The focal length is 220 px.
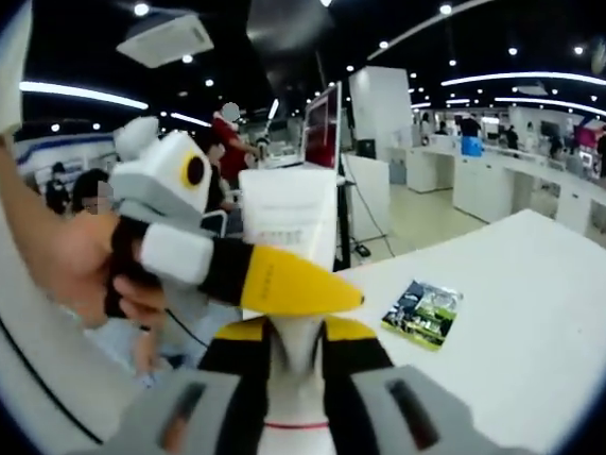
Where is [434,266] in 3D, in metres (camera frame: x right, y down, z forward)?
(0.305, 0.092, 0.445)

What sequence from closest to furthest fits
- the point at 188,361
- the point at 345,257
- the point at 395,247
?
the point at 188,361 → the point at 345,257 → the point at 395,247

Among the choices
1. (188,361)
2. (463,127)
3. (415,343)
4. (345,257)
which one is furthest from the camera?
(463,127)

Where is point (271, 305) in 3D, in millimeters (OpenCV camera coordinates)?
(-13, 33, 89)

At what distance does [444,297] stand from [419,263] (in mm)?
131

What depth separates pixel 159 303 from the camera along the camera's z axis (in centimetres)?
12.6

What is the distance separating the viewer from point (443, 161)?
306.2cm

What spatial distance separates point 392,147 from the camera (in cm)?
380.9

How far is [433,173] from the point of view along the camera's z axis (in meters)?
3.139

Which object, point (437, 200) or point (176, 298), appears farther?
point (437, 200)

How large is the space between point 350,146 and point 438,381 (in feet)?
17.587

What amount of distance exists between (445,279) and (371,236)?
5.790 ft

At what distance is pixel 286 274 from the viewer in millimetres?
91

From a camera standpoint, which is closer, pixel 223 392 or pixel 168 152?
pixel 223 392

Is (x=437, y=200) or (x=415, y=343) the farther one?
(x=437, y=200)

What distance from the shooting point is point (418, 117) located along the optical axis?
14.605ft

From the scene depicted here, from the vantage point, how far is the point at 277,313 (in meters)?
0.090

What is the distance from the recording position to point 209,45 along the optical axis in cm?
184.2

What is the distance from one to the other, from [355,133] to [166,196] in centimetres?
528.4

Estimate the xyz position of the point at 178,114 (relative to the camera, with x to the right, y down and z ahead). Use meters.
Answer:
(-3.120, -2.834, 4.436)

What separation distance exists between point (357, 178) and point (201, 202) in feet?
6.116

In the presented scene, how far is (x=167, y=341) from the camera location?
511mm

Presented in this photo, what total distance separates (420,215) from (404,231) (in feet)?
1.758
